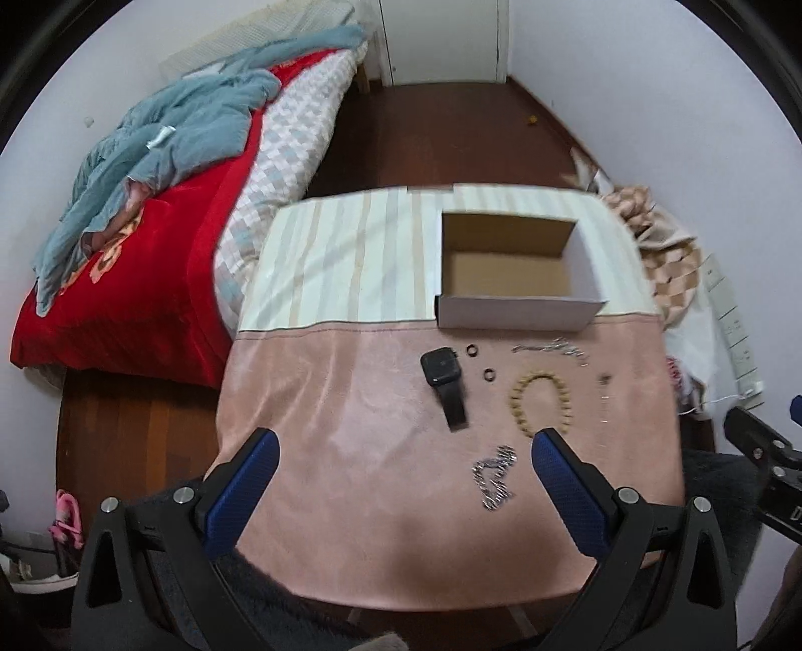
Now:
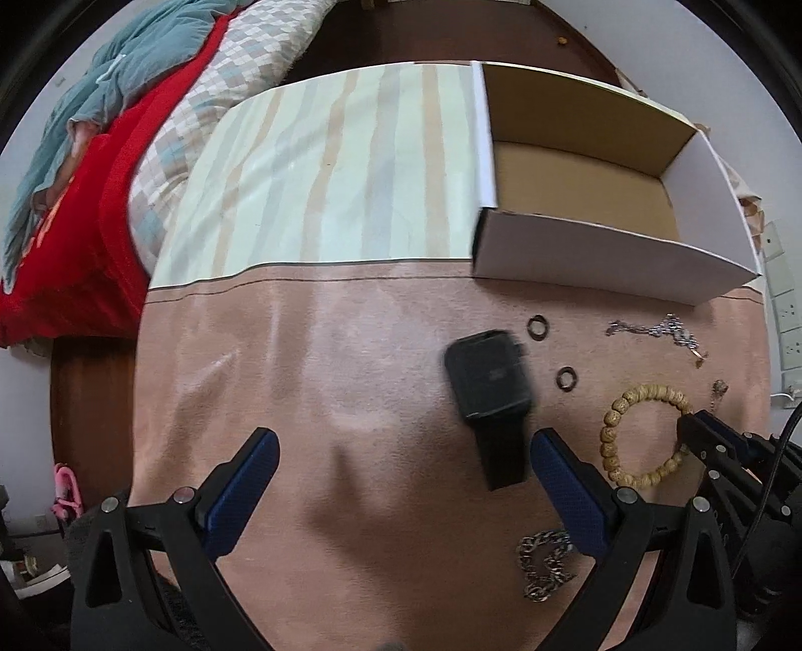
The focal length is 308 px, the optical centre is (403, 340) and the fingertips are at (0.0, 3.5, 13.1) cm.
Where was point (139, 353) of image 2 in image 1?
[229, 370]
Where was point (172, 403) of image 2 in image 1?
[261, 397]
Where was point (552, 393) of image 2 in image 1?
[481, 382]
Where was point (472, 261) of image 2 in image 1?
[437, 320]
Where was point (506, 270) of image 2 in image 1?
[454, 323]
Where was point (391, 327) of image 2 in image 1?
[397, 353]
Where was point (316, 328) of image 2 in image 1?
[357, 355]
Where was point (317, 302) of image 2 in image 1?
[358, 341]
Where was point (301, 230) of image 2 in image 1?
[347, 304]
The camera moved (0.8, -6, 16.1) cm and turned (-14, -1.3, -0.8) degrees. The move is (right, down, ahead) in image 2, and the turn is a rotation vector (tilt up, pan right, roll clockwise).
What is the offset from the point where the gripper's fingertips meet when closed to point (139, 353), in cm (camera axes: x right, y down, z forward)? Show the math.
Match in image 1: (229, 370)
Lens distortion: too large to triangulate
Estimated depth ≈ 18.5 cm
Right of the camera ≈ -21.9 cm
Down from the camera ≈ 1.1 cm
Offset = (right, down, depth) - fingertips = (-21.9, 1.1, 18.5) - (0.0, 3.5, 13.1) = (-21.9, -2.4, 5.4) cm
Between the fingers? no
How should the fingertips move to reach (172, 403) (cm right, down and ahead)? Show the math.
Match in image 1: (261, 397)
Lens distortion: too large to triangulate
Estimated depth ≈ 17.2 cm
Right of the camera ≈ -16.7 cm
Down from the camera ≈ 4.6 cm
Offset = (right, down, depth) - fingertips = (-16.7, 4.6, 17.2) - (0.0, 3.5, 13.1) = (-16.7, 1.1, 4.1) cm
Between the fingers? no
